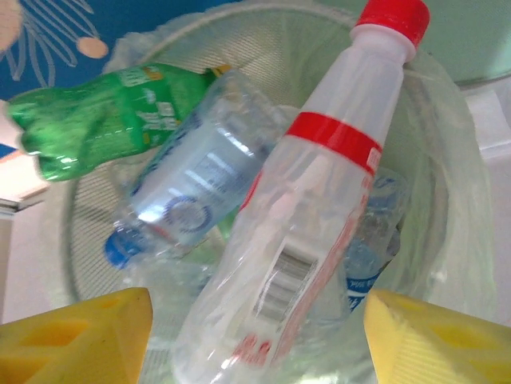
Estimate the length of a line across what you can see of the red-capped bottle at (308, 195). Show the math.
Actual size ≈ 4.7 cm
Opposite edges: (261, 172), (357, 220)
Size in pixels = √((357 − 261)² + (220 − 172)²) = 107 px
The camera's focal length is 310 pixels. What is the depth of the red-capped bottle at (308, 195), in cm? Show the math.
Depth = focal length × actual size ÷ size in pixels = 310 × 4.7 ÷ 107 = 13.6 cm
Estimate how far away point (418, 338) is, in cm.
6.5
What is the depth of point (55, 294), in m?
0.22
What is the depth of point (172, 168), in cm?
17.6
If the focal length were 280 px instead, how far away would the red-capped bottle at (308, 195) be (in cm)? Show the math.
Depth = focal length × actual size ÷ size in pixels = 280 × 4.7 ÷ 107 = 12.3 cm
